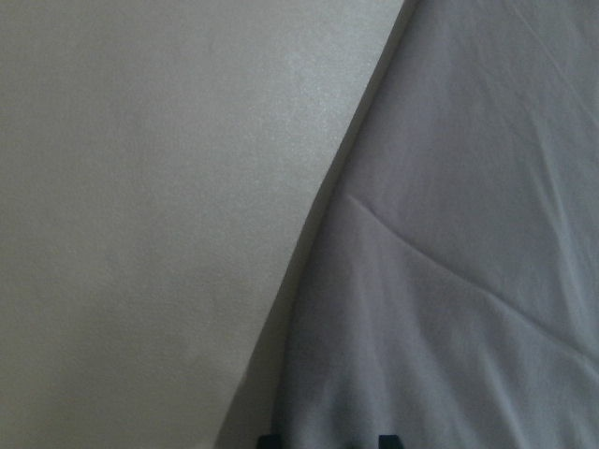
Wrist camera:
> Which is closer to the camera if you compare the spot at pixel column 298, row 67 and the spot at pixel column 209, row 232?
spot at pixel column 209, row 232
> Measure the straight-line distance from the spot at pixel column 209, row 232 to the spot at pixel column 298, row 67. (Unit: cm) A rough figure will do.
8
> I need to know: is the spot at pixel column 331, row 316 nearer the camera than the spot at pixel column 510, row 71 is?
Yes.
